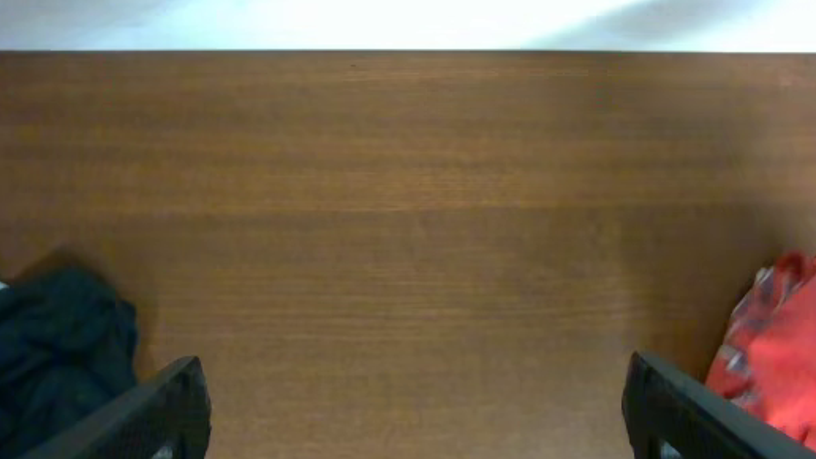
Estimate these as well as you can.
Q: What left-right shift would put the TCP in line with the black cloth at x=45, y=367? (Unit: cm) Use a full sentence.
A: The horizontal offset in the image from the tool tip to the black cloth at x=45, y=367 is 26.6 centimetres to the left.
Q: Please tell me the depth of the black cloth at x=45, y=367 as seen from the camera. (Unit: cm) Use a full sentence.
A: Judging by eye, the black cloth at x=45, y=367 is 36.0 centimetres from the camera.
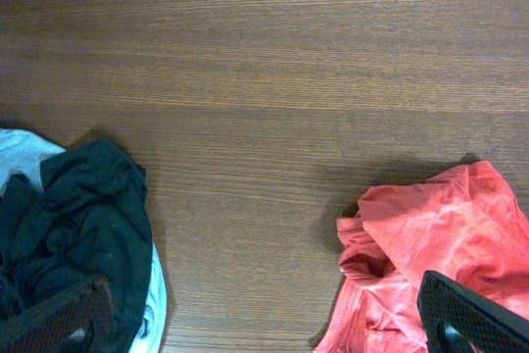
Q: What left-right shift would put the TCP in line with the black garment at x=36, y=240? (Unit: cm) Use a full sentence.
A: The horizontal offset in the image from the tool tip to the black garment is 23.6 centimetres to the left.
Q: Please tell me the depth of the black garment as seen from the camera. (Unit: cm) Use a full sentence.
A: Judging by eye, the black garment is 32.2 centimetres from the camera.
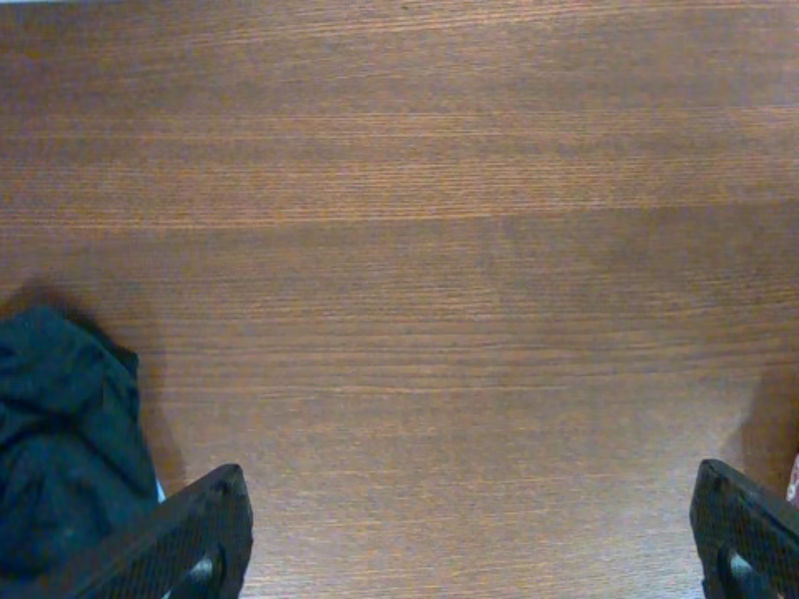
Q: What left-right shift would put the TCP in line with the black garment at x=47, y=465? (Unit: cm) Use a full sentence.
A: The horizontal offset in the image from the tool tip to the black garment is 23.3 centimetres to the left.
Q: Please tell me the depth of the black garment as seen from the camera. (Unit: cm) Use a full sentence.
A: Judging by eye, the black garment is 29.1 centimetres from the camera.
